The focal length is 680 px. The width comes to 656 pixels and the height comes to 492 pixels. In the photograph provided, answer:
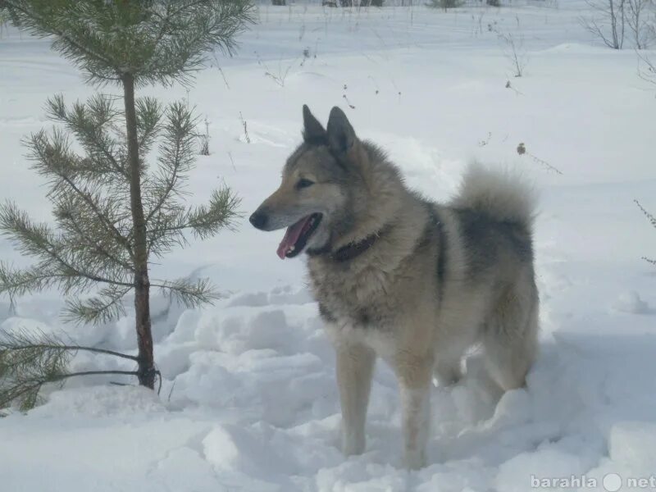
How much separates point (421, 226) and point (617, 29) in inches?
444

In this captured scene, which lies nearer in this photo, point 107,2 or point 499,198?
point 107,2

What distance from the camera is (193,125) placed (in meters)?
2.82

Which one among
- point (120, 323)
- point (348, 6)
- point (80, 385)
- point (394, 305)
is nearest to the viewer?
point (394, 305)

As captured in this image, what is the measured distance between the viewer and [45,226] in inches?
113

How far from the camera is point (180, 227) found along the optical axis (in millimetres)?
2893

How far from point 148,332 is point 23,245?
0.64 m

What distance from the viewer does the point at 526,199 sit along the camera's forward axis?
311 centimetres

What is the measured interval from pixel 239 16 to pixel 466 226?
1299 millimetres

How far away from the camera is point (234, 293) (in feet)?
13.4

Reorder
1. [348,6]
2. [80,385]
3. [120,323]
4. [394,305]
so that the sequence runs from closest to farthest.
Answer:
[394,305], [80,385], [120,323], [348,6]

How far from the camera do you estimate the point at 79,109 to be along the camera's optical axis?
2.79 metres

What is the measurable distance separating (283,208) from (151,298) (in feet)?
6.02

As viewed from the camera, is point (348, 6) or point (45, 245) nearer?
point (45, 245)

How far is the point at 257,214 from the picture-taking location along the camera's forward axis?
8.20 feet

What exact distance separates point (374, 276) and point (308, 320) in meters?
1.23

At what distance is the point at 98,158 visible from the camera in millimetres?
2797

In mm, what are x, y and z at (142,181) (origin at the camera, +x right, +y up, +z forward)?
(-805, 279, 2953)

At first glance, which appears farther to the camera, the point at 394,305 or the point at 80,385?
the point at 80,385

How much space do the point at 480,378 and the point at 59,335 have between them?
6.98 feet

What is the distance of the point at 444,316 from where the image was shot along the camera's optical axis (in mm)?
2678

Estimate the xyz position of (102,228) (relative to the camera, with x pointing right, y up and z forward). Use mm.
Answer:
(-921, 72, 2777)

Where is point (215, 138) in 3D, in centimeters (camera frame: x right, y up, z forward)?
(-126, 120, 762)
